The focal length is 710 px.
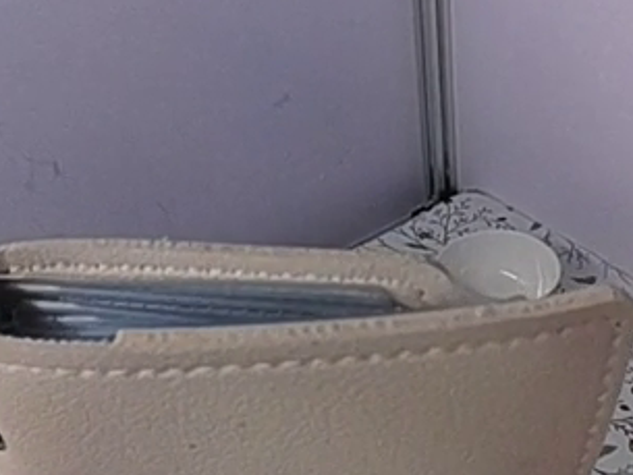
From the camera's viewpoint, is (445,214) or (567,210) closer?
(567,210)

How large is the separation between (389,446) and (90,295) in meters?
0.039

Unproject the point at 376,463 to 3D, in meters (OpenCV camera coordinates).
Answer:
(0.006, 0.026, 0.077)

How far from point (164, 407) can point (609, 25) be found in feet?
2.039

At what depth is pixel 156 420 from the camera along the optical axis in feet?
0.245

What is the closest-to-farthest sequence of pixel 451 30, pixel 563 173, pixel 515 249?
pixel 515 249
pixel 563 173
pixel 451 30

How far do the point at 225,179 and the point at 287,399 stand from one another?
685mm

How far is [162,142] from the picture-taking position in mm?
689

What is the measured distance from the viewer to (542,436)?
7.7cm

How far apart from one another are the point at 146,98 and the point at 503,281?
392 millimetres

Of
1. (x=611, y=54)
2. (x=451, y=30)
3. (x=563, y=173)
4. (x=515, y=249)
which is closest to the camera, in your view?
(x=611, y=54)

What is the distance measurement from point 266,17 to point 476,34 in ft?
0.777

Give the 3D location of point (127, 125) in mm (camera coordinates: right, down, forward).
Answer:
(-183, -105, 661)

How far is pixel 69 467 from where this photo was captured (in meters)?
0.081

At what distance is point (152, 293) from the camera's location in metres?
0.083

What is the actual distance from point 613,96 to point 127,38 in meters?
0.459

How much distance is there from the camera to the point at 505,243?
0.680m

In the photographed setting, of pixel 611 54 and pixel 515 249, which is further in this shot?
pixel 515 249

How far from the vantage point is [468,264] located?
0.685 m

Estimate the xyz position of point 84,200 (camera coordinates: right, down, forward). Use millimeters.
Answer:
(-228, -35, 668)

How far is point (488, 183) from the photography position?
0.846m

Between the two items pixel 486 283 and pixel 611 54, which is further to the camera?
pixel 486 283

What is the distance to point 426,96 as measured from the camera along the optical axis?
83.9cm
